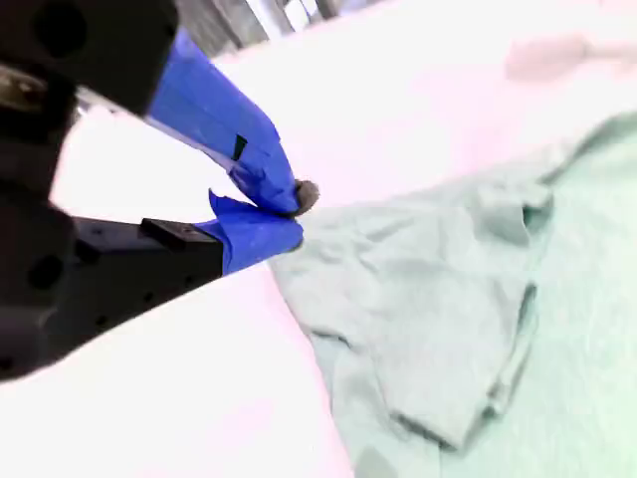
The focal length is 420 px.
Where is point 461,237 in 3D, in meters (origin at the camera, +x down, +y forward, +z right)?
(0.003, 0.191, 0.054)

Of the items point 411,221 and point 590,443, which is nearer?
point 590,443

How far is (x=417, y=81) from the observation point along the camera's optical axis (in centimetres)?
29.3

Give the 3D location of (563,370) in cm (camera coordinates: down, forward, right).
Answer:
(5.2, 14.8, 7.5)

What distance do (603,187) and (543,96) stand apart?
75 millimetres

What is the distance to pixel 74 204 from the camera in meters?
0.517

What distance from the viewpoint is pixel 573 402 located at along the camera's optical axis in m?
0.142

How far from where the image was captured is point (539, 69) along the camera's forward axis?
23.7 cm

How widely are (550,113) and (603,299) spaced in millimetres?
108

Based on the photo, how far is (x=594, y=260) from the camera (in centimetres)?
16.2

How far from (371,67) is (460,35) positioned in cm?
6.9

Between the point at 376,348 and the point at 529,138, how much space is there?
13.2 centimetres

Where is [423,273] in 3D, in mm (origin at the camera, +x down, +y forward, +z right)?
(21, 188, 36)

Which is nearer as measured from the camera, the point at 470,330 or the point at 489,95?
the point at 470,330

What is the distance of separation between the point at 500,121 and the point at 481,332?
0.129 metres

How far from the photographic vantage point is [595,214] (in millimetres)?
170

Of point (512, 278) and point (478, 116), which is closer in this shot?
point (512, 278)

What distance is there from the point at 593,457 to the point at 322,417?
104 mm

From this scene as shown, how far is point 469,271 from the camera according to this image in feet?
0.583

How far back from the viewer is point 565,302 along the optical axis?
0.159 meters

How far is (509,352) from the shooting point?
0.504 feet
